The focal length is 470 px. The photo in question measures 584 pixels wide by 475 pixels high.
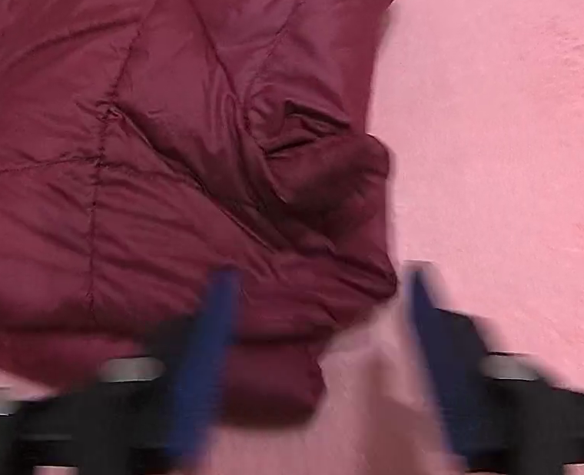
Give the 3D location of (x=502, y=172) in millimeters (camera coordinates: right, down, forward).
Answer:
(97, -28, 204)

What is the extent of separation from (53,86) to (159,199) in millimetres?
69

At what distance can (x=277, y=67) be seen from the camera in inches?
6.14

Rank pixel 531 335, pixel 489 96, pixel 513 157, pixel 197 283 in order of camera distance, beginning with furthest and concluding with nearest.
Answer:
pixel 489 96 → pixel 513 157 → pixel 531 335 → pixel 197 283

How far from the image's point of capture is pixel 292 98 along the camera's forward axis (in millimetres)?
150

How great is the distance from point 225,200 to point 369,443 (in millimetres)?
93

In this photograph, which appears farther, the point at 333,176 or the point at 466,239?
the point at 466,239

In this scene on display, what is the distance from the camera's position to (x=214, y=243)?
14.3cm

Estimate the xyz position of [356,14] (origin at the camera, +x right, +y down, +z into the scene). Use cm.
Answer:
(2.6, -9.1, 18.0)

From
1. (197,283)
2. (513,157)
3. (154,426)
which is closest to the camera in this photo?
(154,426)

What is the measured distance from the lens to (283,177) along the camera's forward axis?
14.3 cm

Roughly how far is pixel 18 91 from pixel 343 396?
6.69 inches

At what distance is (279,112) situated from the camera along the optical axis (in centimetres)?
15.0

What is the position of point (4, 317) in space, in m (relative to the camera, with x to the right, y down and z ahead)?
(-0.097, 0.031, 0.140)

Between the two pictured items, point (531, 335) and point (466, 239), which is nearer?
point (531, 335)

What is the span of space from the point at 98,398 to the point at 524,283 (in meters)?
0.157

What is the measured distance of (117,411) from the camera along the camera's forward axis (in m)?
0.071

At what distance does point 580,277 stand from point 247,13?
0.553 feet

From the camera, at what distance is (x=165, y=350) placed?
0.089 m

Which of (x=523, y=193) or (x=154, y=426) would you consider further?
(x=523, y=193)

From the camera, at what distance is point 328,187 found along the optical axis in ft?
0.466

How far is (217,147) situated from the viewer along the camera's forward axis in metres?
0.149

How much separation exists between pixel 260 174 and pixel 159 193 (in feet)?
0.105
